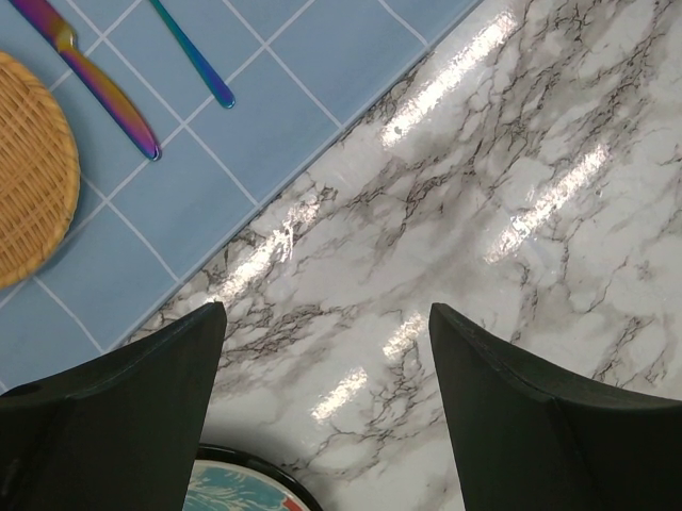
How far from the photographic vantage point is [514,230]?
317 mm

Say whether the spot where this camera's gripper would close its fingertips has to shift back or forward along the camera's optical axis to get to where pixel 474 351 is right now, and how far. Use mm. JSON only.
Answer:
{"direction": "back", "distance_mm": 48}

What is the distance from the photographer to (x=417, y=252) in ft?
1.042

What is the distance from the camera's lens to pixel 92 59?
29.6 centimetres

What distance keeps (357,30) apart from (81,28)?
0.197 metres

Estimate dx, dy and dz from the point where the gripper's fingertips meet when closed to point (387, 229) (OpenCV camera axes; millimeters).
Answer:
(39, -42, 166)

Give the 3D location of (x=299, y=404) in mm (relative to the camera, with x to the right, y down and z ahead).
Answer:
(-35, 114, 331)

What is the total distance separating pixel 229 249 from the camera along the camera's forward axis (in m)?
0.316

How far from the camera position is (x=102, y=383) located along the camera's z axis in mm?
79

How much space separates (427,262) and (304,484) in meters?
0.207

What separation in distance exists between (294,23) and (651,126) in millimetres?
275

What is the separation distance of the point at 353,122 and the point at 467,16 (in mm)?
113

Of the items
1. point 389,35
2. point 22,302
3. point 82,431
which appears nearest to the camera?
point 82,431

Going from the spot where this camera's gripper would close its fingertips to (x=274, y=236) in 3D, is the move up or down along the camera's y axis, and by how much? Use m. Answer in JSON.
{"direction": "up", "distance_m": 0.037}

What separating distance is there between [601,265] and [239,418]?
0.309 metres

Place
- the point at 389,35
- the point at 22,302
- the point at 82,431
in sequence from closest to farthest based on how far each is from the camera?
the point at 82,431
the point at 389,35
the point at 22,302

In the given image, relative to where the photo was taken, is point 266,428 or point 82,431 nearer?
point 82,431

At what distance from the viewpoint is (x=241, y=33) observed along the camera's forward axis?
11.67 inches

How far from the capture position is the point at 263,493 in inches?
12.07

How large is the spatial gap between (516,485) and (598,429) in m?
0.033

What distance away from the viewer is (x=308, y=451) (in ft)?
1.101

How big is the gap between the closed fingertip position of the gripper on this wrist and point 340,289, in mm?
171

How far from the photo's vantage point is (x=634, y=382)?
1.091 feet

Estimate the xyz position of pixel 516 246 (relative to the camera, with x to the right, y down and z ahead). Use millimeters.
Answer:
(132, -11, 318)

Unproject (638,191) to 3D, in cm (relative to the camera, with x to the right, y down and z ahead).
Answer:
(22.5, -5.3, 31.4)

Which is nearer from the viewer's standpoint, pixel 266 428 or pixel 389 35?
pixel 389 35
